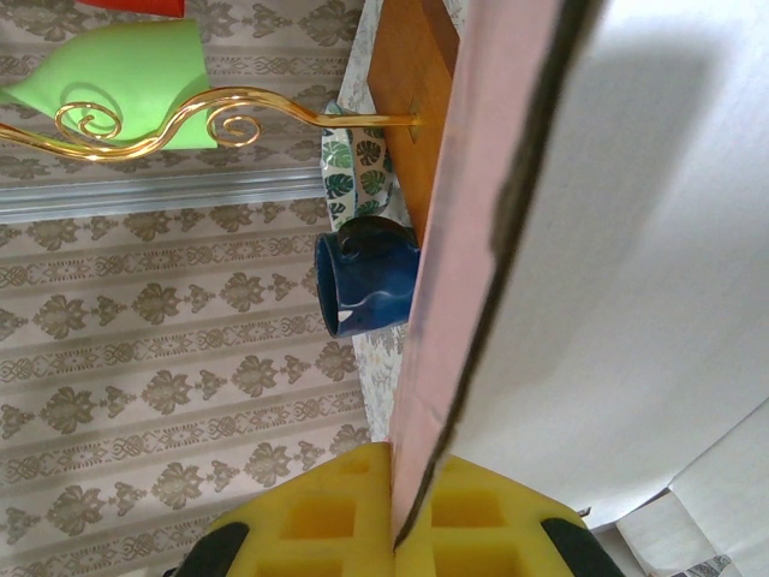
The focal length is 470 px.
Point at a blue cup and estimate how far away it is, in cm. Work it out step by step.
Pixel: (367, 263)
Endpoints: (357, 217), (379, 327)
Apparent size = √((379 - 357)² + (327 - 217)²) = 112 px
Actual size ≈ 9.2 cm
Distance = focal length · actual size / apparent size = 470 · 9.2 / 112 = 38.6 cm
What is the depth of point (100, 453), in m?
0.69
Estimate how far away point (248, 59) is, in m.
0.53
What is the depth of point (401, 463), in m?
0.07
